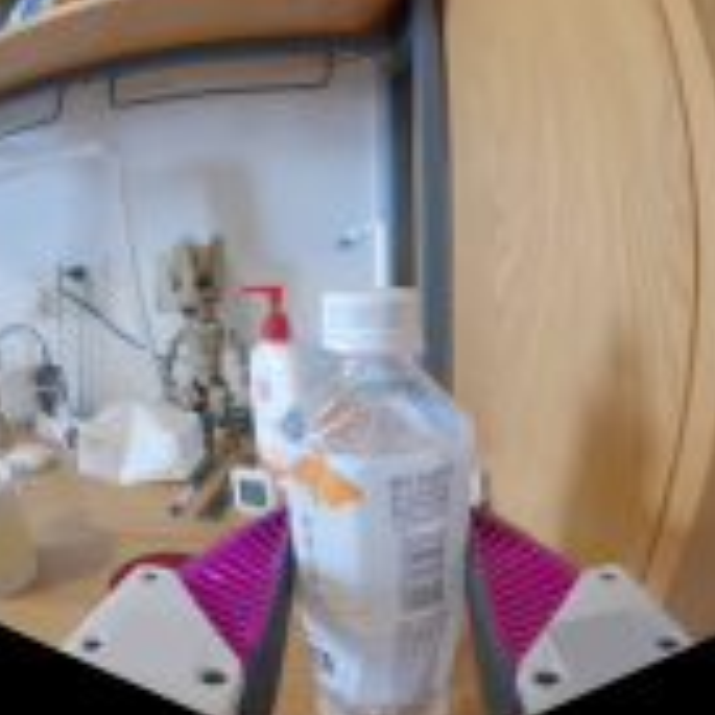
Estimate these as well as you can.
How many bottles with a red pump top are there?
One
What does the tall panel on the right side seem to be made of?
Wood
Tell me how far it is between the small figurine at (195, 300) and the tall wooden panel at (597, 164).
402 millimeters
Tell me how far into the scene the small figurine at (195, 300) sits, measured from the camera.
464 millimeters
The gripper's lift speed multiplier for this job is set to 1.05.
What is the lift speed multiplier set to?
1.05
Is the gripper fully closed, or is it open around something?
Open around a bottle
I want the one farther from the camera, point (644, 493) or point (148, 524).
point (148, 524)
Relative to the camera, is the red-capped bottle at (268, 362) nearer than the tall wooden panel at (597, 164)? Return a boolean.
false
